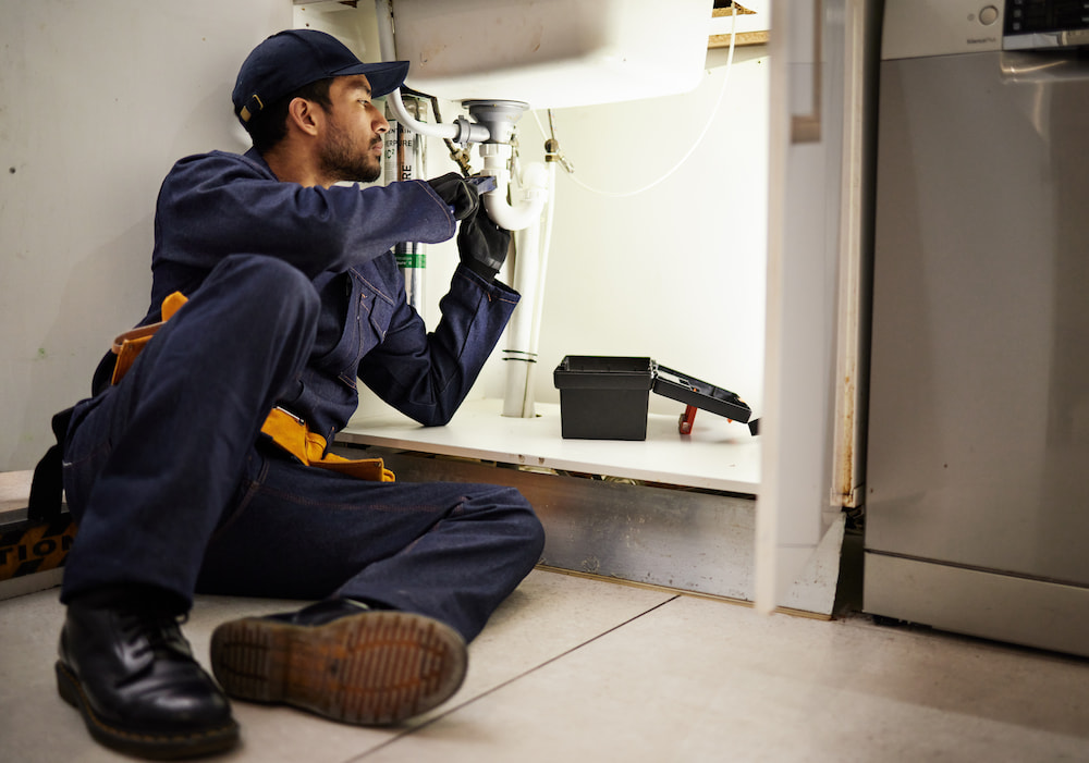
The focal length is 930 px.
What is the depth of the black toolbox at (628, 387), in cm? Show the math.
Opposite edges: (560, 419), (759, 419)
Actual span ≈ 32.8 cm
Span in the image = 759 - 560 = 199 px
Distance from the camera = focal length · actual span / span in the image = 930 · 32.8 / 199 = 153.3 cm
